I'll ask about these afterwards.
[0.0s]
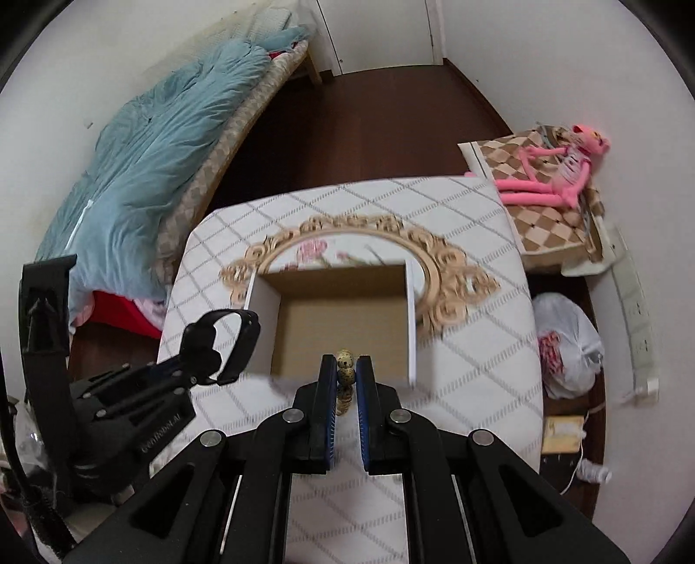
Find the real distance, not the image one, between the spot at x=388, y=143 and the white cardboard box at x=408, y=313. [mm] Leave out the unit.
1183
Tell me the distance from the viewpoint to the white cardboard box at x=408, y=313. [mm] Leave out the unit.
241
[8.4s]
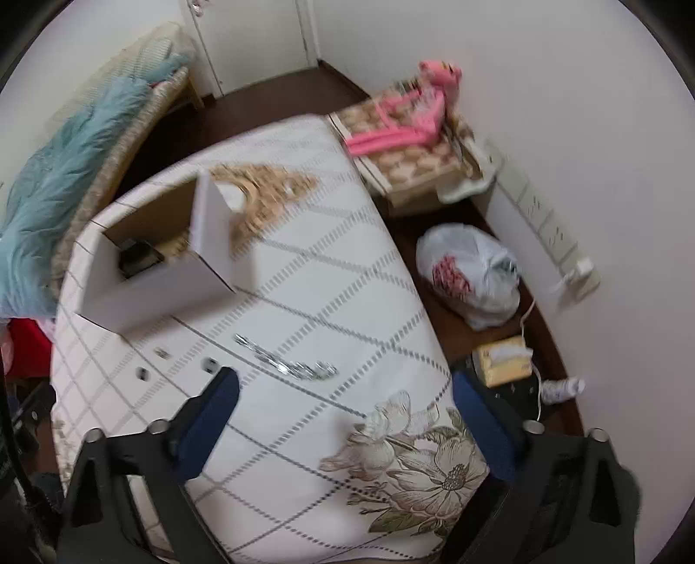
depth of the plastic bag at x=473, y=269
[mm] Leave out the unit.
525
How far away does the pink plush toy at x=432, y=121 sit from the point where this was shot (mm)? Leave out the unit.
532
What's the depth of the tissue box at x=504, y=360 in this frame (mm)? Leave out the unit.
508
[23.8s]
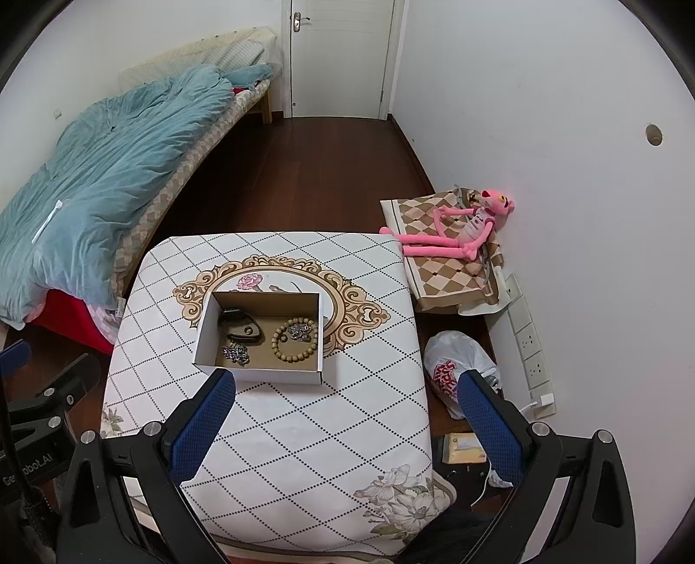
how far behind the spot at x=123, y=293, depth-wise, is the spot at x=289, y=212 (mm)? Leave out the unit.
733
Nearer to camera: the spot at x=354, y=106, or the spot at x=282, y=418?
spot at x=282, y=418
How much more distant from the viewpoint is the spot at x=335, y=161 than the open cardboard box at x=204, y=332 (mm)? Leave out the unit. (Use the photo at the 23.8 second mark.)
1225
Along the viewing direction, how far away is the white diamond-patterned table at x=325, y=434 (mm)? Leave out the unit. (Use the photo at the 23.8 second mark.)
348
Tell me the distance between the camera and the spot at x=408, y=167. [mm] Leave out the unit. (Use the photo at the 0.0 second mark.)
1044
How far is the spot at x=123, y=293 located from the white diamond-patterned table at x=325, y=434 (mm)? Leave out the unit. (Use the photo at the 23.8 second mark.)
629
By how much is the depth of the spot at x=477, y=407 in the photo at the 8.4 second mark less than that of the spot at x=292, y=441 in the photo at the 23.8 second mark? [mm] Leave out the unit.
255
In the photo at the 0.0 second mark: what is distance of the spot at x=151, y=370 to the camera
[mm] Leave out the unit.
155
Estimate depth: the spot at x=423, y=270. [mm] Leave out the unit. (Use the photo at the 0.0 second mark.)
334
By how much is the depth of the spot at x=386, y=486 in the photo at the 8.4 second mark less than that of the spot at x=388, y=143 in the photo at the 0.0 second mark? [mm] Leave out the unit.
980
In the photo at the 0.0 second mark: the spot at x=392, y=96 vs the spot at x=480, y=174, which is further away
spot at x=392, y=96
